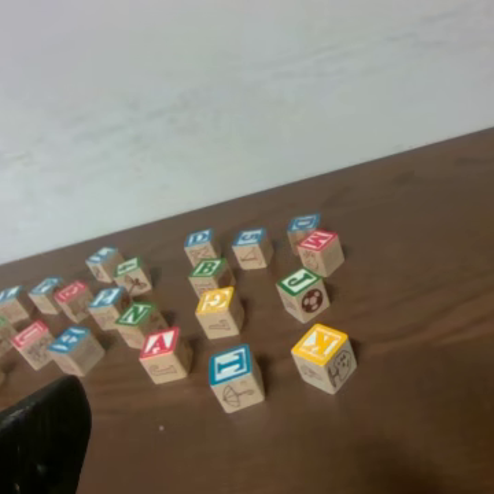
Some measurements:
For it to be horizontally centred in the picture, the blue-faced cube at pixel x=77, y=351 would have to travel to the right.
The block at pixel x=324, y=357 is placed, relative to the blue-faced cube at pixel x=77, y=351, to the right in this shot.
